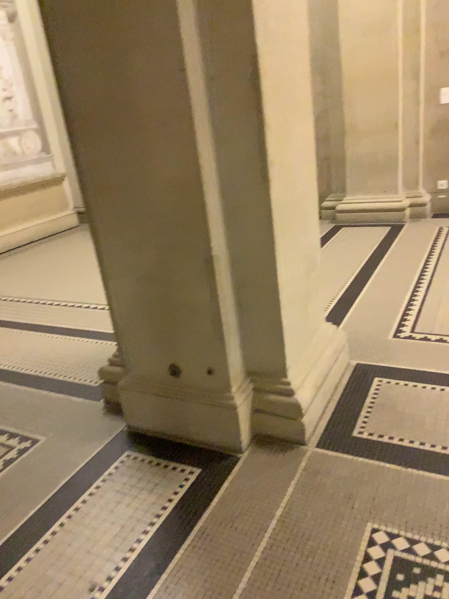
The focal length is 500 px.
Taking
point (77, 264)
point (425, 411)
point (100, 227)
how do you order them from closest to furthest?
point (100, 227) → point (425, 411) → point (77, 264)

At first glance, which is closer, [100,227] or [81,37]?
[81,37]

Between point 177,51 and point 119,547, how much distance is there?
1.66 metres

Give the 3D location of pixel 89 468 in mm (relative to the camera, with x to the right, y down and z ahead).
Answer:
(-569, 740, 2096)

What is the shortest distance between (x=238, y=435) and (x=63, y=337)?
1.83 meters

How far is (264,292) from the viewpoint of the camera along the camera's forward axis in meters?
1.98

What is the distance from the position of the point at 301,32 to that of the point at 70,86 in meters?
0.98

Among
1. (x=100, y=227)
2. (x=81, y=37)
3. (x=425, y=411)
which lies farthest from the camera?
(x=425, y=411)

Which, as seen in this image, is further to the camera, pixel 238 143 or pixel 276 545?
pixel 238 143

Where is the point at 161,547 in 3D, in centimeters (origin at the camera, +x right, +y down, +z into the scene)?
(-21, 85, 166)

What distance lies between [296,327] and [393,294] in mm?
1442

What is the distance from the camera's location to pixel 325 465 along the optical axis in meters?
1.93

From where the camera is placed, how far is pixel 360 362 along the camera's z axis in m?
2.62

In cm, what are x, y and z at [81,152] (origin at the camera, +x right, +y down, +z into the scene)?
(-54, -53, 188)

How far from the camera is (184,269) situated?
1.88 meters

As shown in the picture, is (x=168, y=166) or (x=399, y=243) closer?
(x=168, y=166)

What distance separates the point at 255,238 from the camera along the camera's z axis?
6.20ft

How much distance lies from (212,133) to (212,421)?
113 cm

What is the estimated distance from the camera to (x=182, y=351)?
2031 mm

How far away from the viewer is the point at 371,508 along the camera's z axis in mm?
1698

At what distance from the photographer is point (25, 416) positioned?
2562 mm

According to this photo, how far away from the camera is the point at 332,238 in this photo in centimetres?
495

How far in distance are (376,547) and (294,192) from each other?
4.47 ft
